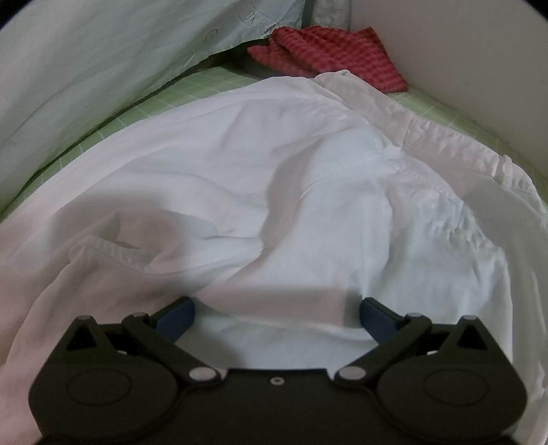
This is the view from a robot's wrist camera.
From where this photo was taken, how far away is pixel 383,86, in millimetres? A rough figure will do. 347
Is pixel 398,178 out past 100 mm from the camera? yes
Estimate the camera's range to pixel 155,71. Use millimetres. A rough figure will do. 285
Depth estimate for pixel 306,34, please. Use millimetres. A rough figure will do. 351
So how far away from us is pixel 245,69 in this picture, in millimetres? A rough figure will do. 400
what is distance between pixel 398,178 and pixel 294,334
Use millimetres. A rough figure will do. 139
